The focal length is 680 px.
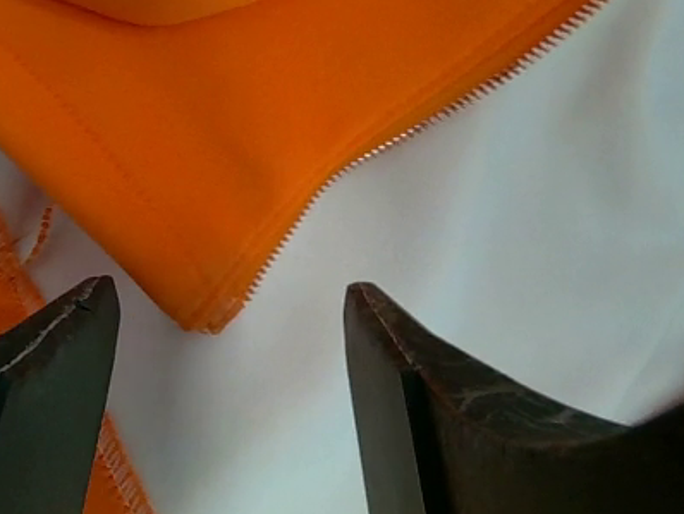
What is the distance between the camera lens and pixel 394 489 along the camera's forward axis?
0.102m

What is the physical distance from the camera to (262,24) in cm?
16.2

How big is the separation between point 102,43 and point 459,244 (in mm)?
145

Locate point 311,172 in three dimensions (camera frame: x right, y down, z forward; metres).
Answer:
(-0.008, -0.021, 0.171)

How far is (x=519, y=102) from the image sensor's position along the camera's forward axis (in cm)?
23.5

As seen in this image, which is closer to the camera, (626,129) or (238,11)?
(238,11)

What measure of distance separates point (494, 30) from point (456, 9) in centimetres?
1.2

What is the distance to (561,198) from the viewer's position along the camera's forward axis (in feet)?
0.938

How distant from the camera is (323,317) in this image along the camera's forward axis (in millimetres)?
229

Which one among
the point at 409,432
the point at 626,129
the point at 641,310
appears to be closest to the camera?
the point at 409,432

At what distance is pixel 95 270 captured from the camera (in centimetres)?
19.2

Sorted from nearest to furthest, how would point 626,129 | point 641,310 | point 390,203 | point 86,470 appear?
point 86,470, point 390,203, point 626,129, point 641,310

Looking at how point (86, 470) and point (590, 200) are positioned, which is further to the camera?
point (590, 200)

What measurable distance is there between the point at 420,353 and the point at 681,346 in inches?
10.98

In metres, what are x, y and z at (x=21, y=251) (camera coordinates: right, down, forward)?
(-0.090, -0.001, 0.181)

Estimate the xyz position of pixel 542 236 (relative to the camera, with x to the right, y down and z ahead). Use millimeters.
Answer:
(80, -9, 284)

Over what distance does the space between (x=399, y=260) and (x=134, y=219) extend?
0.320 ft

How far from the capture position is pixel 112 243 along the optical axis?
0.153m

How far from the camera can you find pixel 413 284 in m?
0.231

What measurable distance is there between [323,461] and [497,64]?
148mm

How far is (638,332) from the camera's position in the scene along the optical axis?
323 millimetres

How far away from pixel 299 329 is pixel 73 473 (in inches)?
4.68
